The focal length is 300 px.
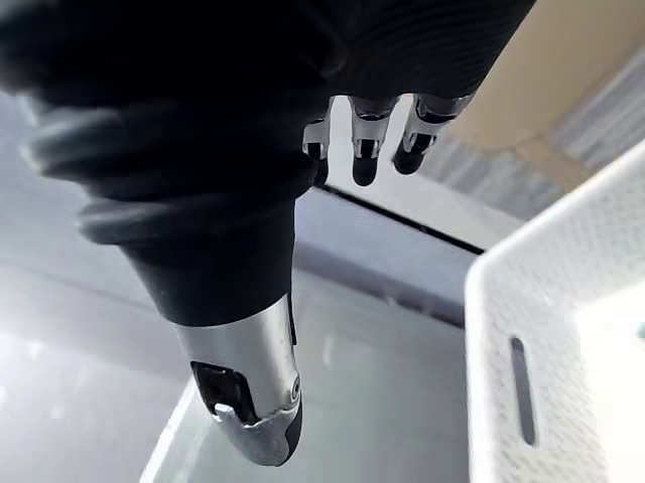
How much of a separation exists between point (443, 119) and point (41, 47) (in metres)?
0.12

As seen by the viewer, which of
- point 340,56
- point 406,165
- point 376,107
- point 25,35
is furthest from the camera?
point 406,165

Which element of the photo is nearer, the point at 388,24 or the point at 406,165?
the point at 388,24

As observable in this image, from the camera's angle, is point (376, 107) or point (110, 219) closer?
point (110, 219)

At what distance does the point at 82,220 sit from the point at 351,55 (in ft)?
0.22

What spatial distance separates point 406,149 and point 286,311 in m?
0.12

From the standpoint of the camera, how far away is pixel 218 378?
71 millimetres

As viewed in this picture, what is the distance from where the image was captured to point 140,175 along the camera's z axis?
0.175 feet

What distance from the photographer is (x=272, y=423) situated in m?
0.08

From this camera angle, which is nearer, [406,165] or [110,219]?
[110,219]

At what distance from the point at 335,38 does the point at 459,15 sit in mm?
31

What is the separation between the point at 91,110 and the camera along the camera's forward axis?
4.7cm

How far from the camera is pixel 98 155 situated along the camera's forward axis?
0.163ft

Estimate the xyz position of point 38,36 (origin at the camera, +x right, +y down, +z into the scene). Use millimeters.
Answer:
(-38, -29, 40)

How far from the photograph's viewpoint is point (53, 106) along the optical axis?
0.153 ft

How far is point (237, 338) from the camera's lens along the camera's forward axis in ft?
0.23

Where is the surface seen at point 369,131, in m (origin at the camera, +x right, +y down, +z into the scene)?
(0.026, -0.058, 0.146)

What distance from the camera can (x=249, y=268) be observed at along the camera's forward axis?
65mm

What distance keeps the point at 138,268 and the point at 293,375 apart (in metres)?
0.05

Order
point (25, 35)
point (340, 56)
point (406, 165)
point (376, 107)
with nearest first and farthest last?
1. point (25, 35)
2. point (340, 56)
3. point (376, 107)
4. point (406, 165)

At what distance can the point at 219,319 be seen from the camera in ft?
0.22

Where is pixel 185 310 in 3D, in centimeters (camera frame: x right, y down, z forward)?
(-2.8, 1.3, 6.7)
